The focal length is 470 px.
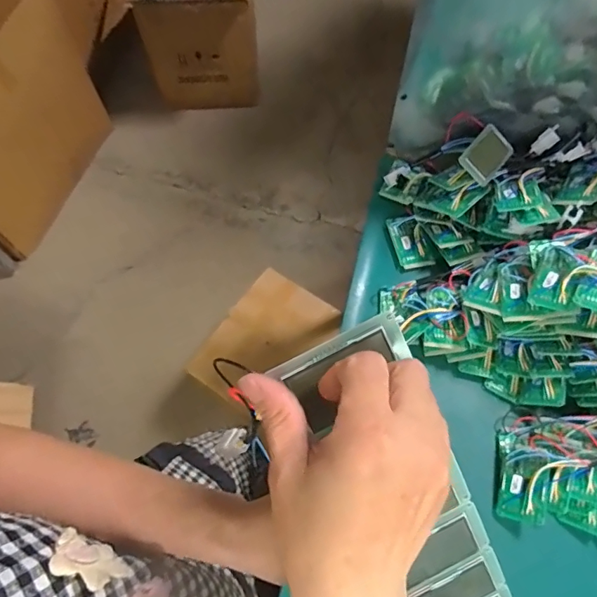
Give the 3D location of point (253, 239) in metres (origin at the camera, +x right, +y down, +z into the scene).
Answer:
(-0.152, -0.203, 1.681)

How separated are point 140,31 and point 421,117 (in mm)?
1207

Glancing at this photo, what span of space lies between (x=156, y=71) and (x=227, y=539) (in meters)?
1.773

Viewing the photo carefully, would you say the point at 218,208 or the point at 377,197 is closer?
the point at 377,197

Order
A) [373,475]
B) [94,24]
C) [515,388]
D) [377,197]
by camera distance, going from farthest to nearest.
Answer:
[94,24] > [377,197] > [515,388] > [373,475]

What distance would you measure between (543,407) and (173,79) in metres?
1.678

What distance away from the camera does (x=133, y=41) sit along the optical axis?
1.601 m

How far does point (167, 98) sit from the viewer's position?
1.851 m

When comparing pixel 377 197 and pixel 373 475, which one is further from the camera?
pixel 377 197

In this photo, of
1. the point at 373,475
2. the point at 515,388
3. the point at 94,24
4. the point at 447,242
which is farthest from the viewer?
the point at 94,24

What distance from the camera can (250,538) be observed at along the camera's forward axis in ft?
0.880

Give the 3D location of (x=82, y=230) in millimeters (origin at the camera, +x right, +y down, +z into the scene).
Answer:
(-689, -213, 1574)

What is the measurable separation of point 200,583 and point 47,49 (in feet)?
5.307

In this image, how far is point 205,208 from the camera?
1664 mm

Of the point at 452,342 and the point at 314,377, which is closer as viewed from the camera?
the point at 314,377

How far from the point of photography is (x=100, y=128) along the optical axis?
178.3 cm

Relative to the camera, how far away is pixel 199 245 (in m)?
1.661

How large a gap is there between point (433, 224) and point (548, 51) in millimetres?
288

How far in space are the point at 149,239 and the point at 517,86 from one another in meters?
1.263

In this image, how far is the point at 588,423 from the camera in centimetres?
48.6

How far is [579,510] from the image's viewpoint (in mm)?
488

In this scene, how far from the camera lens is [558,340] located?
0.518 metres

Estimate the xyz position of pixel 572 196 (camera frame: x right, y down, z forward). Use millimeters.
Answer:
(340, -126, 563)
